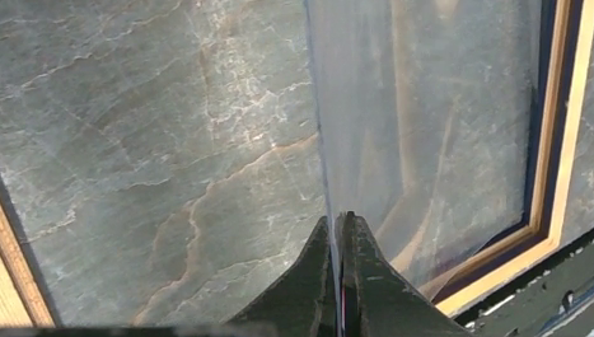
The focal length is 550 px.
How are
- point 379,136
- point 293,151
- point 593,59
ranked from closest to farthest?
point 293,151, point 379,136, point 593,59

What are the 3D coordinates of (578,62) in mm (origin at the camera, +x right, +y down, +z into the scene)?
(177, -66, 329)

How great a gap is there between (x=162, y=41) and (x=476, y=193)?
0.226 metres

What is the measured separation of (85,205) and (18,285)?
0.132 feet

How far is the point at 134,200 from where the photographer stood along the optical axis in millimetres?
246

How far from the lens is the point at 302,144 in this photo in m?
0.276

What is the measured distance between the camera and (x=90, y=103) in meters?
0.223

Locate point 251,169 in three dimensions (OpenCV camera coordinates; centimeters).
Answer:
(-2.1, 0.1, 26.7)

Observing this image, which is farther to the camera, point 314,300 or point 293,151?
point 293,151

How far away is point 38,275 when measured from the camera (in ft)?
0.780

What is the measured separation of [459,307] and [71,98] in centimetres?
27.0

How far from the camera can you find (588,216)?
1.445ft

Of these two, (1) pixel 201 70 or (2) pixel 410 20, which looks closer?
(1) pixel 201 70

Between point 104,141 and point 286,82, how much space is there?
84mm

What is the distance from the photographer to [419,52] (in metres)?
0.290

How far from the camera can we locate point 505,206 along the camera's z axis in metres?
0.377

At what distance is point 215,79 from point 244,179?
0.052 m

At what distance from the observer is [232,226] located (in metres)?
0.274

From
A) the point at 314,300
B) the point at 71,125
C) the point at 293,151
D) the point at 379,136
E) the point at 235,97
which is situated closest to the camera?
the point at 314,300

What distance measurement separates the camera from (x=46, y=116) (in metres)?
0.217

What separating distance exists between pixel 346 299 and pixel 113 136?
0.546ft

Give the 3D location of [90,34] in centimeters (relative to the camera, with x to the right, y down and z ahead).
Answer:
(-7.7, -5.0, 21.4)

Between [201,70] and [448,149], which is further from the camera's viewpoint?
[448,149]
